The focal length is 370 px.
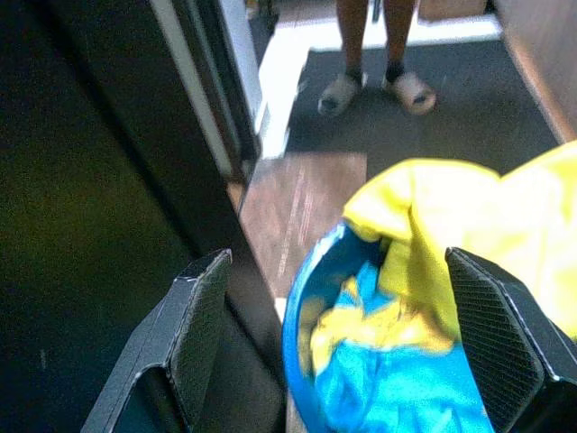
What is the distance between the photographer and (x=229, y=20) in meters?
0.999

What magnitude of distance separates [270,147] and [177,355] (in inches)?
49.67

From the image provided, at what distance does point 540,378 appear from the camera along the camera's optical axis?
2.65 inches

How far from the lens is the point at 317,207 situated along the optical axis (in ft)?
3.588

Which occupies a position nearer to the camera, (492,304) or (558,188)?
(492,304)

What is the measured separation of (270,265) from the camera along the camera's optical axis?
996 mm

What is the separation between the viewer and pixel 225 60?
100.9cm

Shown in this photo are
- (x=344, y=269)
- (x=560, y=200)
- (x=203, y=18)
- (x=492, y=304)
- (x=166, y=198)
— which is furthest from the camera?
(x=203, y=18)

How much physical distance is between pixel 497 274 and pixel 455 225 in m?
0.277

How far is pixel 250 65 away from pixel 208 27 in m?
0.247

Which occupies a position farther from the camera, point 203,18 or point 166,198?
point 203,18

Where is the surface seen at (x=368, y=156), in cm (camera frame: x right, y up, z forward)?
(24.9, 20.4, 119.7)

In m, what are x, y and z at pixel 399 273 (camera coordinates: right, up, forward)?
(0.121, -0.061, 0.412)

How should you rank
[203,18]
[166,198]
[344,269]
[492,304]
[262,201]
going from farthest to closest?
[262,201]
[203,18]
[344,269]
[166,198]
[492,304]

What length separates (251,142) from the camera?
1.208 meters

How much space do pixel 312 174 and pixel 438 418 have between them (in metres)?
0.892

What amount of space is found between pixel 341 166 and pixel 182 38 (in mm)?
586

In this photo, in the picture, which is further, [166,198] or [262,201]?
[262,201]

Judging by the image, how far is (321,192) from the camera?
3.702 ft

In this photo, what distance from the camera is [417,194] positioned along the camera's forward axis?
0.368m

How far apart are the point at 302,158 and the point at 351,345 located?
90.0 cm

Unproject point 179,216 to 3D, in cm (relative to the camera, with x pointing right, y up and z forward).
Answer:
(-9.3, 0.3, 30.7)

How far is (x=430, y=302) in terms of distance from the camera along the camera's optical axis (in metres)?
0.383
